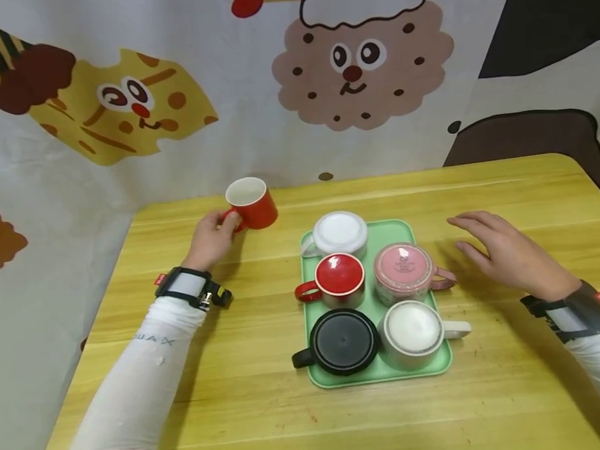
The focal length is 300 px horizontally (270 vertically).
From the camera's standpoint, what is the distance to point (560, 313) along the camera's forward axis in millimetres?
326

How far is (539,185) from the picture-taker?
0.578 metres

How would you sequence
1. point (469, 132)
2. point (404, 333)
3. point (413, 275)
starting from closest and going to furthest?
point (404, 333)
point (413, 275)
point (469, 132)

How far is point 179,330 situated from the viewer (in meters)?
0.442

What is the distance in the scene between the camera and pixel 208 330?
1.770 feet

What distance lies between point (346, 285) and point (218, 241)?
0.225 m

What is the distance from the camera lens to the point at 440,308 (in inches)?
18.91

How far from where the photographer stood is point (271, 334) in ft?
1.680

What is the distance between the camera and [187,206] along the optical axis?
2.375 feet

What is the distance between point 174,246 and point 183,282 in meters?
0.240

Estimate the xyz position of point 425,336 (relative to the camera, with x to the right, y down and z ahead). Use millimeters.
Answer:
(155, 153, 356)

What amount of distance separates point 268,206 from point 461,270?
405 mm

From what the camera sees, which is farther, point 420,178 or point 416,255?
point 420,178

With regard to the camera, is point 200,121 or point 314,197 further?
point 314,197

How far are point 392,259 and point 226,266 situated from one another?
0.335 m

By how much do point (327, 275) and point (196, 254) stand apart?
210 mm

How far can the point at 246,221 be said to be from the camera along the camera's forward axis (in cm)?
64.9

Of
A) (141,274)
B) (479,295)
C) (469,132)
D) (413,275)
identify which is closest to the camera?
(413,275)

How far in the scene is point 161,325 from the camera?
0.426 meters

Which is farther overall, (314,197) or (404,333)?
(314,197)

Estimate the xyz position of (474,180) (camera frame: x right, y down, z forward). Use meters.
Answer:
(0.380, -0.109, 0.616)

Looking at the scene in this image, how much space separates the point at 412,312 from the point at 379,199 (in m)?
0.322

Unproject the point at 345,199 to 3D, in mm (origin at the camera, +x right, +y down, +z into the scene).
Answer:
(100, -62, 655)
